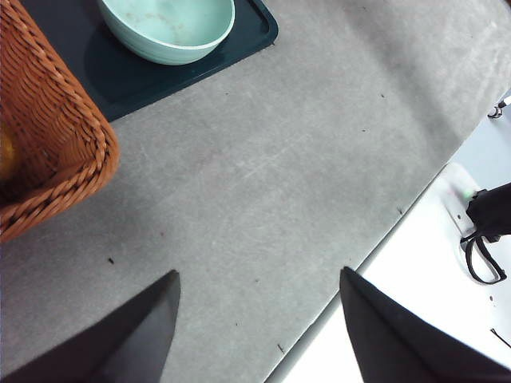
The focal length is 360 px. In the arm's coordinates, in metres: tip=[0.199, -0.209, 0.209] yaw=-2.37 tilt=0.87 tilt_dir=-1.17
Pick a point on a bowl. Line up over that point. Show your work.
Bowl: at (169, 32)
Spot straight below the gripper: (167, 326)
Offset right in the image ≈ -0.031 m
Offset up in the image ≈ 0.275 m
Image right, in the arm's axes = (cos(yaw), sin(yaw)) = (cos(-2.37), sin(-2.37)) = (-0.717, -0.697)
Image up, in the arm's axes = (-sin(yaw), cos(yaw)) = (0.697, -0.717)
Move = offset right × image right + offset up × image up = -0.031 × (-0.717, -0.697) + 0.275 × (0.697, -0.717) = (0.214, -0.176) m
Goal = tip + move = (0.199, -0.209) + (0.214, -0.176) = (0.413, -0.385) m
Distance to move = √(0.214² + (-0.176)²) = 0.277 m
Already lined up (within 0.02 m)? 0.277 ≥ 0.02, so no
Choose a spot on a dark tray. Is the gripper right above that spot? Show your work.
Dark tray: at (123, 83)
Spot straight below the gripper: (167, 326)
Offset right in the image ≈ -0.064 m
Offset up in the image ≈ 0.201 m
Image right, in the arm's axes = (cos(yaw), sin(yaw)) = (cos(-2.37), sin(-2.37)) = (-0.717, -0.697)
Image up, in the arm's axes = (-sin(yaw), cos(yaw)) = (0.697, -0.717)
Move = offset right × image right + offset up × image up = -0.064 × (-0.717, -0.697) + 0.201 × (0.697, -0.717) = (0.186, -0.100) m
Goal = tip + move = (0.199, -0.209) + (0.186, -0.100) = (0.385, -0.309) m
Distance to move = √(0.186² + (-0.100)²) = 0.211 m
Lined up (within 0.02 m)? 0.211 ≥ 0.02, so no
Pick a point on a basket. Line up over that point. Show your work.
Basket: at (68, 148)
Spot straight below the gripper: (167, 326)
Offset right in the image ≈ -0.089 m
Offset up in the image ≈ 0.113 m
Image right, in the arm's axes = (cos(yaw), sin(yaw)) = (cos(-2.37), sin(-2.37)) = (-0.717, -0.697)
Image up, in the arm's axes = (-sin(yaw), cos(yaw)) = (0.697, -0.717)
Move = offset right × image right + offset up × image up = -0.089 × (-0.717, -0.697) + 0.113 × (0.697, -0.717) = (0.143, -0.019) m
Goal = tip + move = (0.199, -0.209) + (0.143, -0.019) = (0.342, -0.228) m
Distance to move = √(0.143² + (-0.019)²) = 0.144 m
Already lined up (within 0.02 m)? 0.144 ≥ 0.02, so no
